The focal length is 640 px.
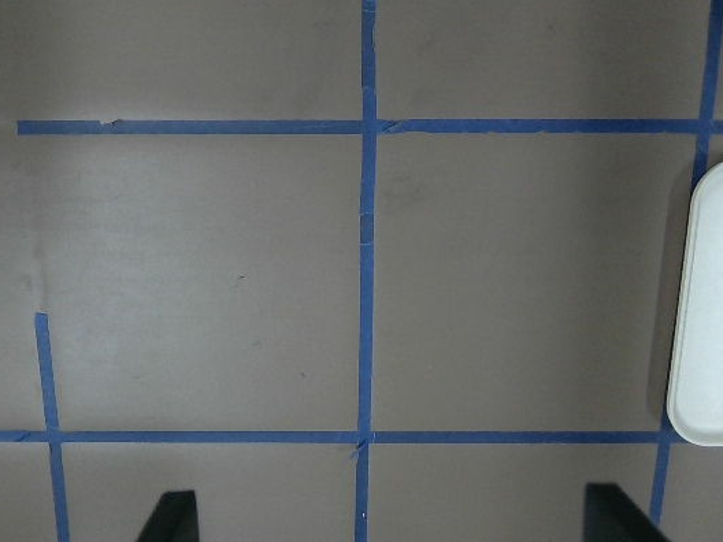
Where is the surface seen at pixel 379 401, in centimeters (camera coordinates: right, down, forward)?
(1.4, 10.2, 49.9)

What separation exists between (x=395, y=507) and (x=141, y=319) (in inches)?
9.92

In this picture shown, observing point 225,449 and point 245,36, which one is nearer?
point 245,36

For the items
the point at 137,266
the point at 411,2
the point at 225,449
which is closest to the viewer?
the point at 411,2

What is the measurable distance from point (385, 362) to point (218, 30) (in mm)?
269

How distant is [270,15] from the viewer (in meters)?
0.435

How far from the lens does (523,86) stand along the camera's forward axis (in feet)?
1.478

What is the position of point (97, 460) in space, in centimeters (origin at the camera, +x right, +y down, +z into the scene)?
(-21.1, 15.2, 50.3)

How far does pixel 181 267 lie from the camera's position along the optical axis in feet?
1.544

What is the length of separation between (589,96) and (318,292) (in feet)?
0.783

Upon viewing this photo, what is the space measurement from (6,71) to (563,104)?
391mm

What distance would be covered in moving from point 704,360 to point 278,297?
0.330 metres

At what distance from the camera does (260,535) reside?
0.521 metres

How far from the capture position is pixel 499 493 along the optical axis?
0.519 meters

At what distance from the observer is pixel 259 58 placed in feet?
1.445

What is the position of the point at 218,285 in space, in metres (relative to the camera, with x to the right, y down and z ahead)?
(-0.107, 0.011, 0.475)

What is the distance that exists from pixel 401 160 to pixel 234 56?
5.41 inches

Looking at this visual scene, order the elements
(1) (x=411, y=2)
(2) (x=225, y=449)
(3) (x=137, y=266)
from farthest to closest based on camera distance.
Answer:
1. (2) (x=225, y=449)
2. (3) (x=137, y=266)
3. (1) (x=411, y=2)

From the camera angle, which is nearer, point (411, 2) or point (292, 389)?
point (411, 2)

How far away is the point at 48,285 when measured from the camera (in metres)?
0.470

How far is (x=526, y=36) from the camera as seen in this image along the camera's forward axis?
0.443 m

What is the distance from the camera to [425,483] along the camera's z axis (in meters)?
0.515
